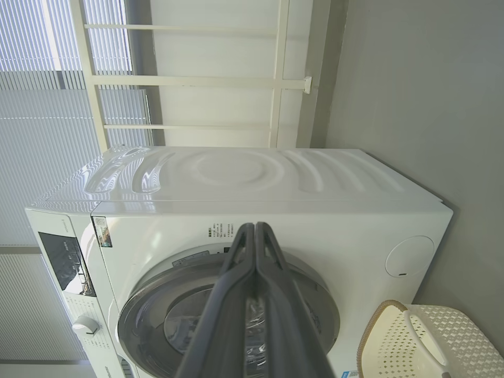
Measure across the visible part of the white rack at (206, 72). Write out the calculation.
True size ~ 70.1 cm
Opposite edges: (84, 75), (283, 71)
Apparent size = sqrt((283 - 84)**2 + (75 - 71)**2) = 199 px
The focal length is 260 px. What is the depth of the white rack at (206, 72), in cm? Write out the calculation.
Distance = focal length * true size / apparent size = 260 * 70.1 / 199 = 91.6 cm
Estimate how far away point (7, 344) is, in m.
1.546
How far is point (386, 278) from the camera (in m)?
0.511
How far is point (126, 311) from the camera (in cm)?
46.2
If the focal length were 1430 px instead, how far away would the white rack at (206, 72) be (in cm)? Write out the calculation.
Distance = focal length * true size / apparent size = 1430 * 70.1 / 199 = 503.7 cm
